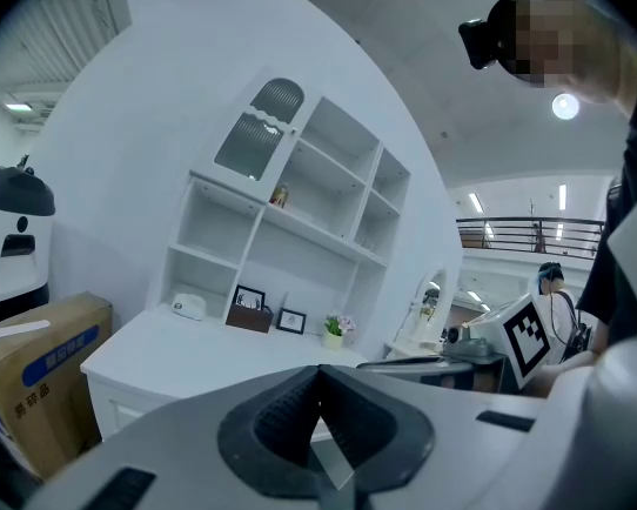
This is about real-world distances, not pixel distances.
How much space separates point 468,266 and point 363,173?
402.4cm

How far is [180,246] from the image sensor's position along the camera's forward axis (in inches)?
20.30

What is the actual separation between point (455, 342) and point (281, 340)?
71.3 centimetres

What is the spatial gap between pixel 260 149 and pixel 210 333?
69.4 centimetres

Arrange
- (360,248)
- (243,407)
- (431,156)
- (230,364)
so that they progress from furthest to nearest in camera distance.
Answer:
(431,156) → (360,248) → (230,364) → (243,407)

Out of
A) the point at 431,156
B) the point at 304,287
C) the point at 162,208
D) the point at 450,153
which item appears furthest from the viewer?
the point at 450,153

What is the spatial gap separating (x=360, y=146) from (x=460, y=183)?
5503 millimetres

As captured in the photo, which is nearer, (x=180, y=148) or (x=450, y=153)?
(x=180, y=148)

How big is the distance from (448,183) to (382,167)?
535.1cm

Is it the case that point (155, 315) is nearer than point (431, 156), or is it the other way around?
point (155, 315)

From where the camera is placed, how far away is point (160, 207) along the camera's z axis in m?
0.507

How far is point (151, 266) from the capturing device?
471mm

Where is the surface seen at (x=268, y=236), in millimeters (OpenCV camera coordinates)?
(-256, -96, 894)

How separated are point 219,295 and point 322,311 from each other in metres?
0.598

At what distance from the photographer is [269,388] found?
2.72 inches

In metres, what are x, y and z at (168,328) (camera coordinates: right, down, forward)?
(-0.473, 0.221, 0.424)

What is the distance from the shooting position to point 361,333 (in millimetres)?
925

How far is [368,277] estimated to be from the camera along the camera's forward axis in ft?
3.399

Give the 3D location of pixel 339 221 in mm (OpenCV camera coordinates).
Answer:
(109, -178, 935)

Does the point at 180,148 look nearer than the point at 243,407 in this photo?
No

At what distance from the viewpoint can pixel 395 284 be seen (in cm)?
131.3

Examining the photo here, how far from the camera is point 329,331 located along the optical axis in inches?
33.86

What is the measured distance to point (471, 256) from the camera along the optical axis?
327.0 cm
